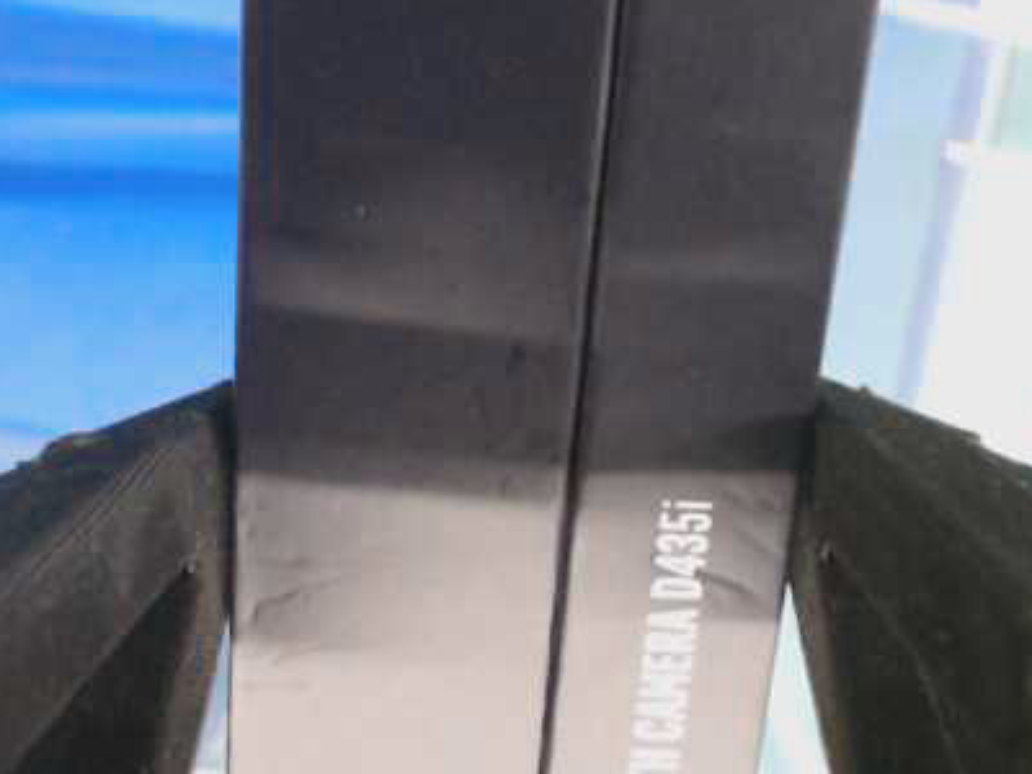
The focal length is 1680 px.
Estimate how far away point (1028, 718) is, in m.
0.09
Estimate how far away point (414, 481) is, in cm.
14.8
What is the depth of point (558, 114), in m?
0.14
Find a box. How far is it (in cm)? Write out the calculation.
Pixel: (543, 321)
Edge pixels: (239, 332), (824, 345)
Size in pixels = sqrt((824 - 239)^2 + (345 - 332)^2) = 585 px
Physical size: about 5.0 cm
Depth = focal length * physical size / size in pixels = 1680 * 5.0 / 585 = 14.4 cm
